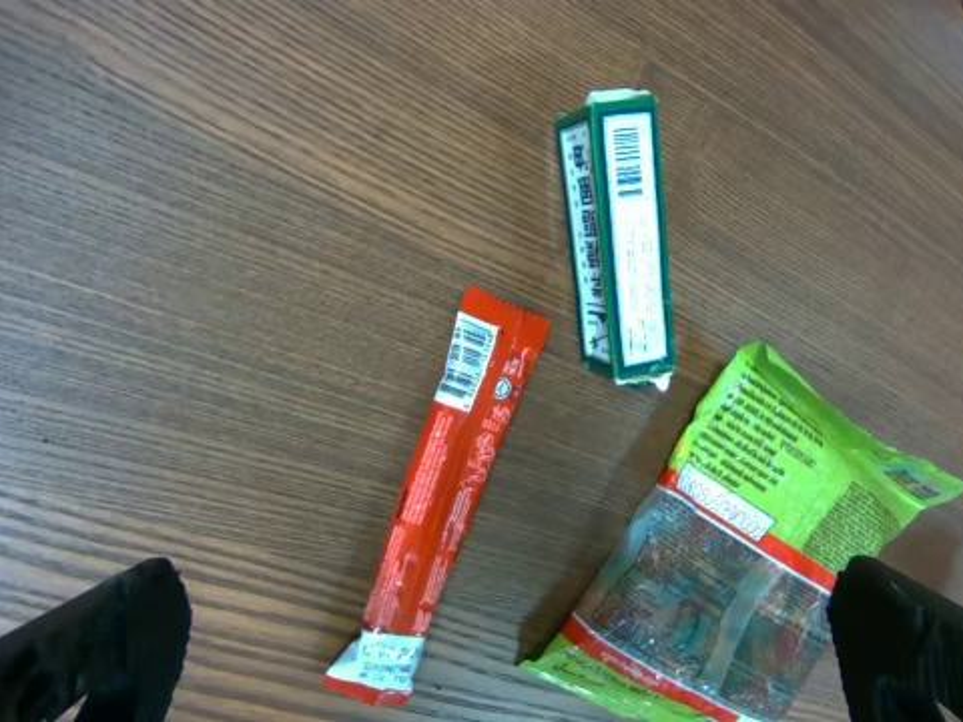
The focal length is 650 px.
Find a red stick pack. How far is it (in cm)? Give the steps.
Pixel: (500, 331)
Endpoints: (404, 489), (472, 514)
Size in pixels = √((472 - 404)² + (514 - 489)²) = 72 px
Physical size ≈ 2.7 cm
Depth = focal length × physical size / size in pixels = 650 × 2.7 / 72 = 24.4 cm
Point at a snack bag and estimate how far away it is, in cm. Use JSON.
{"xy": [693, 640], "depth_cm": 27.1}
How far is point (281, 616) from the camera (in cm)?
22.9
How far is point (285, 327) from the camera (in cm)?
21.4
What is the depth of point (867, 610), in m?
0.087
